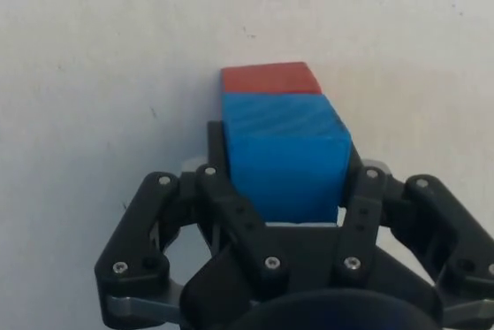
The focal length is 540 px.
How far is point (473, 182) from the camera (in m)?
0.357
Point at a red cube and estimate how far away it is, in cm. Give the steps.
Location: (269, 80)
Opposite edges: (222, 79), (314, 77)
Size in pixels = sqrt((314 - 222)^2 + (79 - 77)^2) = 92 px
True size ≈ 4.9 cm
Depth = focal length * true size / size in pixels = 540 * 4.9 / 92 = 28.8 cm
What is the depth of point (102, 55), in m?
0.310
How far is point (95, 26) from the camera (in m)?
0.302
